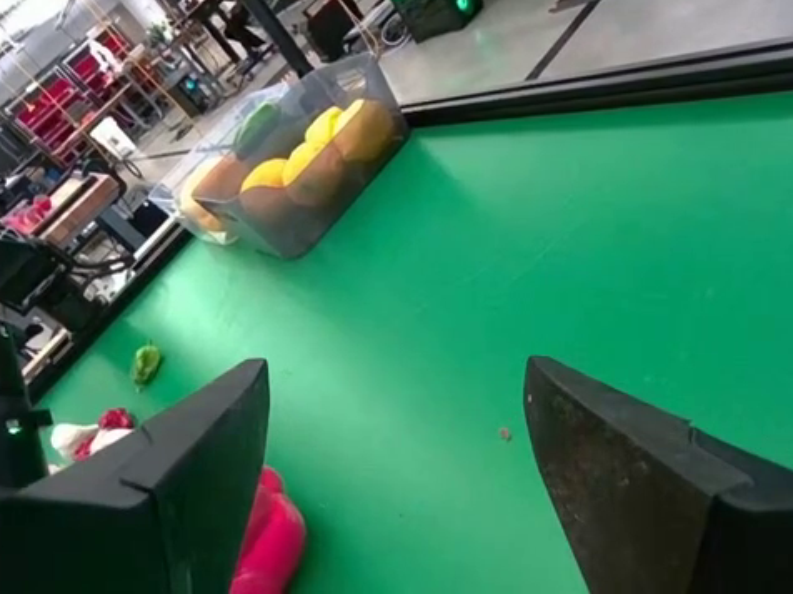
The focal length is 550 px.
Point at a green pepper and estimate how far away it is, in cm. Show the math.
Location: (145, 358)
Edges: (135, 384), (154, 346)
Apparent size = sqrt((154 - 135)^2 + (384 - 346)^2) = 42 px
Real size: about 4.1 cm
Distance from the camera = focal length * real size / apparent size = 550 * 4.1 / 42 = 53.7 cm
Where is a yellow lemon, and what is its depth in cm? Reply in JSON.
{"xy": [324, 127], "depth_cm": 51.3}
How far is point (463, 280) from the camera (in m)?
0.34
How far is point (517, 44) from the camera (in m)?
2.54
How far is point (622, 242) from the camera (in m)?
0.28
